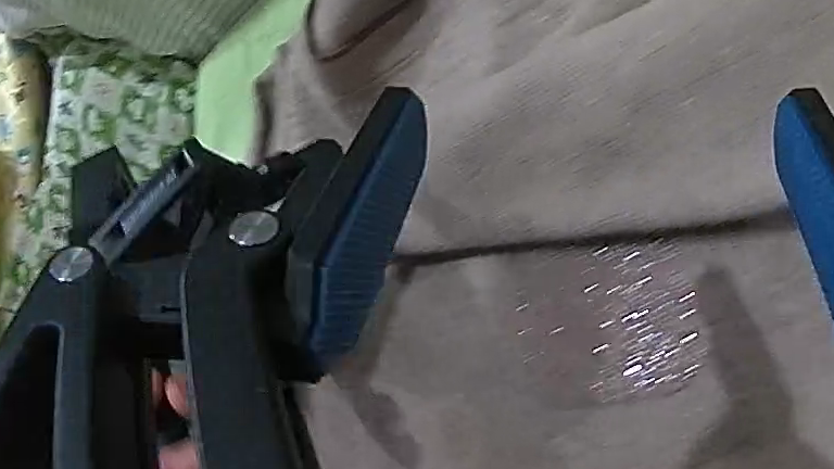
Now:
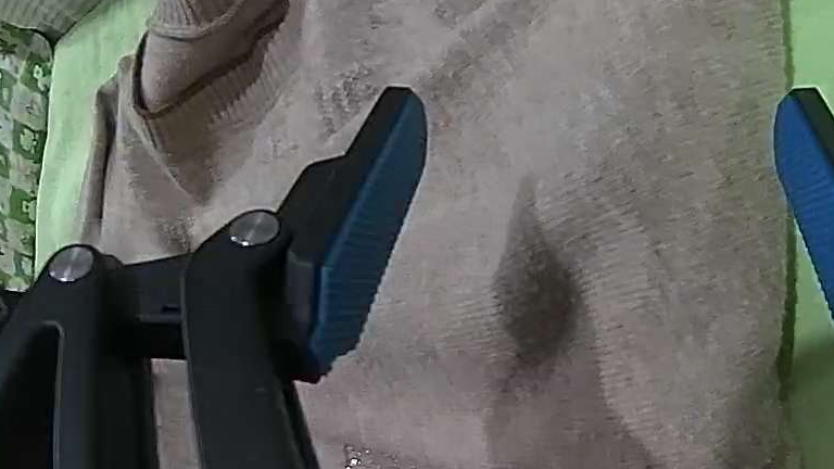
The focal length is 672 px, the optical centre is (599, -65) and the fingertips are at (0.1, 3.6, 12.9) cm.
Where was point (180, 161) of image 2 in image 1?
[351, 103]
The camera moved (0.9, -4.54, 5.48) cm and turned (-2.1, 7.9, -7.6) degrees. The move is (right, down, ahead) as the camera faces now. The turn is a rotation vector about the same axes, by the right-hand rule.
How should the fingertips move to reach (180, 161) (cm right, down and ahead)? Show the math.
Match in image 1: (351, 103)
Lens distortion: too large to triangulate
Depth ≈ 24.2 cm
Right of the camera ≈ -18.5 cm
Down from the camera ≈ 10.0 cm
From the fingertips = (right, down, depth) - fingertips = (-18.5, 10.0, 24.2) - (0.1, 3.6, 12.9) = (-18.6, 6.4, 11.3) cm
Between the fingers? no
